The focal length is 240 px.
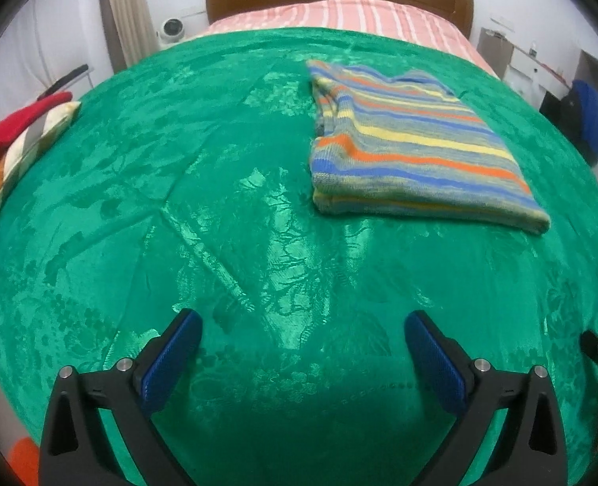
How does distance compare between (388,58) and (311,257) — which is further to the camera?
(388,58)

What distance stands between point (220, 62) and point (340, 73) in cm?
24.7

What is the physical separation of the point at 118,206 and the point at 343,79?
0.24 metres

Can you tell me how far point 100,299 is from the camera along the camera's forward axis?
0.315 feet

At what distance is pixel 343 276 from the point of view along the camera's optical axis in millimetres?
106

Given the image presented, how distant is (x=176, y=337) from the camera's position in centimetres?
7.7

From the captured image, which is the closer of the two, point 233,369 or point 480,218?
point 233,369

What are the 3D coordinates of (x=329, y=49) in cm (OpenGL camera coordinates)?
(6.2, 40.3, -39.0)

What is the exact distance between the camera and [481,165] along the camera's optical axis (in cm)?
13.3

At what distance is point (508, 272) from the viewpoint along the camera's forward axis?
0.10m

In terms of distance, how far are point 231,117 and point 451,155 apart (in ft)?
0.60

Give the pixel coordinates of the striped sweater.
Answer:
(415,147)

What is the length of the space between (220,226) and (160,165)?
8.7 cm

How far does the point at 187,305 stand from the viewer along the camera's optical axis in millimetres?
98

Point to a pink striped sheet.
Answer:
[343, 16]

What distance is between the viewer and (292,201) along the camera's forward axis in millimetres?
131

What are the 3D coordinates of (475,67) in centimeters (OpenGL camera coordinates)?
(64.0, 64.2, -53.6)

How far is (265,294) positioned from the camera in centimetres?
10.1

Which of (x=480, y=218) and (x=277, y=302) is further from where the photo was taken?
(x=480, y=218)
